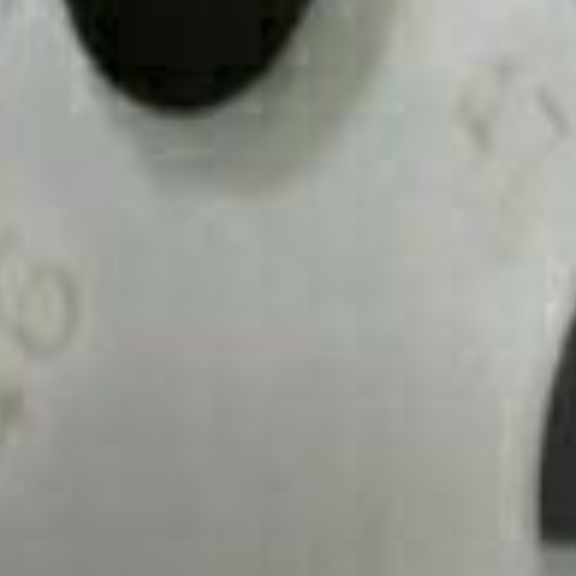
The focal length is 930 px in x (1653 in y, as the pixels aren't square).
| distance from camera to the spot at (400, 549) | 0.07 metres. |
| distance from camera to the spot at (181, 62) | 0.11 metres. |
| distance from camera to the spot at (388, 133) | 0.06 metres. |
| distance from camera to the spot at (406, 80) | 0.06 metres. |
| distance from camera to the spot at (282, 44) | 0.11 metres. |
| distance from camera to the spot at (418, 74) | 0.06 metres. |
| depth of the spot at (365, 472) | 0.07 metres. |
| 3D dist the spot at (406, 80) to the spot at (181, 62) | 0.05 metres. |
